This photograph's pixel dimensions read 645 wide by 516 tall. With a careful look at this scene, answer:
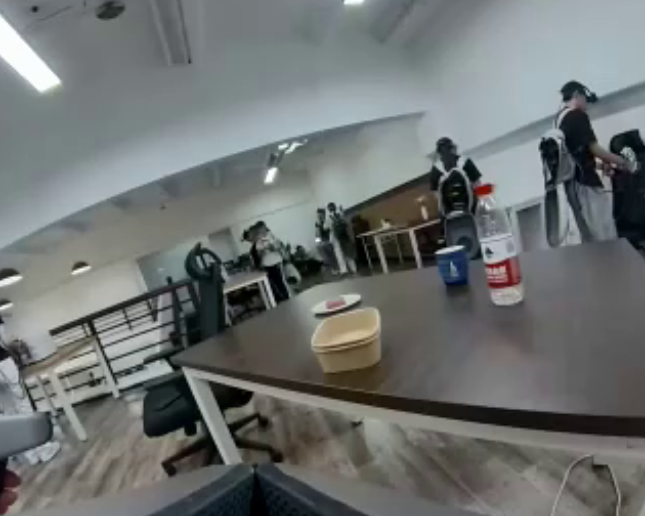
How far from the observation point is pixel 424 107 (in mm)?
3986

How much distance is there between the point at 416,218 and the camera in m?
4.801

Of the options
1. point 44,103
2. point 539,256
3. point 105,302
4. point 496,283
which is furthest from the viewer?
point 105,302

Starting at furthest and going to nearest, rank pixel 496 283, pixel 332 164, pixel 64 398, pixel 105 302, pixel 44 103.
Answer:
1. pixel 332 164
2. pixel 105 302
3. pixel 44 103
4. pixel 64 398
5. pixel 496 283

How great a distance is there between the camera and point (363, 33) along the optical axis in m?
3.691

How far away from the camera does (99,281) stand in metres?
4.367

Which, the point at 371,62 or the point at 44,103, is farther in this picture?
the point at 371,62

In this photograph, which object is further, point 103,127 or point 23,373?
point 103,127

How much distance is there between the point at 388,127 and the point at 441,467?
4.664m

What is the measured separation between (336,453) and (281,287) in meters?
3.080

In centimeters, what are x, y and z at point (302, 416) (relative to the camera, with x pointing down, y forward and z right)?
(92.7, 167.0, -9.6)

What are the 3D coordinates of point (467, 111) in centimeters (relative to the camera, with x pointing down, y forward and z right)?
(-171.5, 348.8, 172.4)

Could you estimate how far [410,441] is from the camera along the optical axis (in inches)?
48.90

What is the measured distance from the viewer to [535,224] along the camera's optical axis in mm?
3029

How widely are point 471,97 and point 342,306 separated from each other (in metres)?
3.564

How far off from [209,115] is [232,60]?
732 mm

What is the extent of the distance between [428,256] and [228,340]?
401.2cm

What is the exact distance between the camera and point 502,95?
301.4 cm

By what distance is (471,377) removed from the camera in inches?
14.64

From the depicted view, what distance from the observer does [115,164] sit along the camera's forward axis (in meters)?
2.693

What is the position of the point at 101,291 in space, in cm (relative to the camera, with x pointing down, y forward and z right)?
(48.9, 437.1, -371.5)

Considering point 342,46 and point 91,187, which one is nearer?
point 91,187

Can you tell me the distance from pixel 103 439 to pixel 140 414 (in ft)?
1.325
